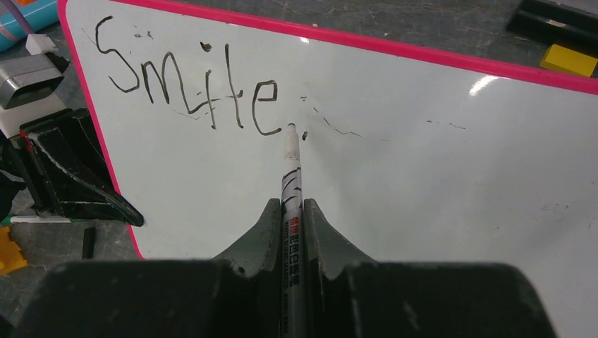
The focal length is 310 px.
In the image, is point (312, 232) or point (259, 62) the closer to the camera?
point (312, 232)

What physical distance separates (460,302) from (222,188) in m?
0.237

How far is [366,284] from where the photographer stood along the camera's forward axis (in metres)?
0.031

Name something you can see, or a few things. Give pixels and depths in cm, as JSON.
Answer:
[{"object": "white marker", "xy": [291, 176], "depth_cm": 14.2}, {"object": "board", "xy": [437, 197], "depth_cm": 18.3}]

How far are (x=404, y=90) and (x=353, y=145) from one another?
4.4 centimetres

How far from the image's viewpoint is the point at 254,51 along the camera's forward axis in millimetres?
186

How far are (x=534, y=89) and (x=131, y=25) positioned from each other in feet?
0.798

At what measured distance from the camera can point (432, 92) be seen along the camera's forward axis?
15.7 cm

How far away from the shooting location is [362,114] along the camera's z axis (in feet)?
0.583

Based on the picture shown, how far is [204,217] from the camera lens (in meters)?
0.283

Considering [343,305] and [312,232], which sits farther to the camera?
[312,232]

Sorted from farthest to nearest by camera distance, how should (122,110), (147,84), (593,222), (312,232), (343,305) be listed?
(122,110)
(147,84)
(593,222)
(312,232)
(343,305)

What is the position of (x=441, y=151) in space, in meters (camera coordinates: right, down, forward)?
(0.080, -0.010, 0.169)

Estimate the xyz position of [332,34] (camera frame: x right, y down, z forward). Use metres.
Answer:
(0.019, -0.074, 0.164)

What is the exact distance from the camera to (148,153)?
0.264 m

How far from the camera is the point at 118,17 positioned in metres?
0.207

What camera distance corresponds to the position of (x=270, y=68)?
0.611 feet

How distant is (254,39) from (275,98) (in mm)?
37
